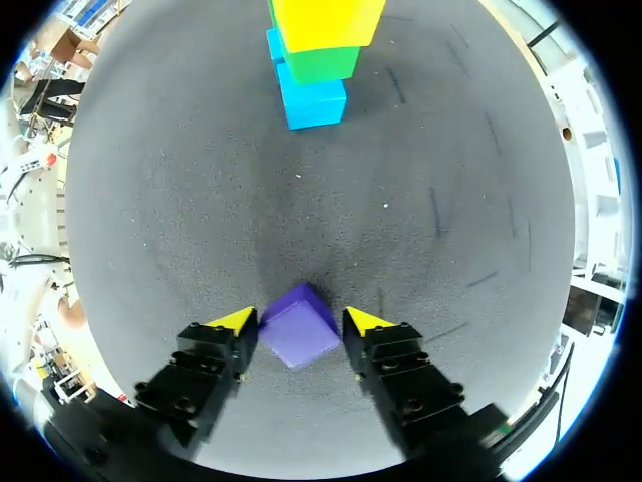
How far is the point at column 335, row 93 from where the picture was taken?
3.3 inches
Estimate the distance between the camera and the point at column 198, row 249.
4.8 inches
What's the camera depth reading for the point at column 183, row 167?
4.7 inches
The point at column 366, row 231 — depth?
4.6 inches
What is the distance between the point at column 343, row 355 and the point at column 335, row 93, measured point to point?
6.1 inches
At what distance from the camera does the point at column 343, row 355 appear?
4.9 inches
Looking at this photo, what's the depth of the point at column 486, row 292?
4.6 inches
